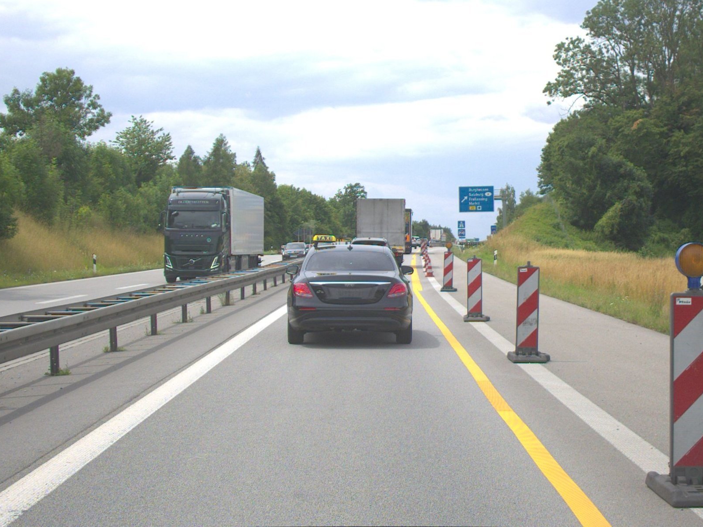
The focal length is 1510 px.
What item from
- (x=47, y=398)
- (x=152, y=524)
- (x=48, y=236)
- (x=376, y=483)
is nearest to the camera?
(x=152, y=524)

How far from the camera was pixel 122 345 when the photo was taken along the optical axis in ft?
74.2

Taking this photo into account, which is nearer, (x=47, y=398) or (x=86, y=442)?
(x=86, y=442)

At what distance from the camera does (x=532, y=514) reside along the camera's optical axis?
856 centimetres

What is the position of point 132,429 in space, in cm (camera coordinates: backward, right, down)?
(-1211, -176, 133)

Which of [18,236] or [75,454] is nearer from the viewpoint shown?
[75,454]

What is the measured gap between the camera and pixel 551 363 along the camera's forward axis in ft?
62.0

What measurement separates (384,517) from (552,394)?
6770 millimetres

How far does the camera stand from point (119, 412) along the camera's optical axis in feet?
44.4

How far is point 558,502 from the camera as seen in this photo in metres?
8.86

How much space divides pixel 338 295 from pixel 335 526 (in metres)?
12.2

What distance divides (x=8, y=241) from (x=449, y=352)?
54.1m

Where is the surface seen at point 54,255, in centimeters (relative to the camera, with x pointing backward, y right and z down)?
(-7549, -1485, -38)

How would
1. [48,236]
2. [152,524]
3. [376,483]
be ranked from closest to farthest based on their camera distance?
[152,524] → [376,483] → [48,236]

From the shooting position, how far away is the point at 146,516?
333 inches

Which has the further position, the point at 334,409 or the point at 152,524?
the point at 334,409

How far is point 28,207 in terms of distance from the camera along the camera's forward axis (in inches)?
2912

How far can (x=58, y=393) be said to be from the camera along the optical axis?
1605 centimetres

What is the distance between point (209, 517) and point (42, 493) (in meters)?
1.37

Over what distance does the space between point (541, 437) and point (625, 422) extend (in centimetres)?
124

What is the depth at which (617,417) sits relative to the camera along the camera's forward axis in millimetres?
13064

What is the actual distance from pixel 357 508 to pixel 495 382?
25.6 feet

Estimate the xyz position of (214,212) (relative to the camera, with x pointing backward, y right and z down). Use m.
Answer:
(-64.41, -5.87, -2.18)
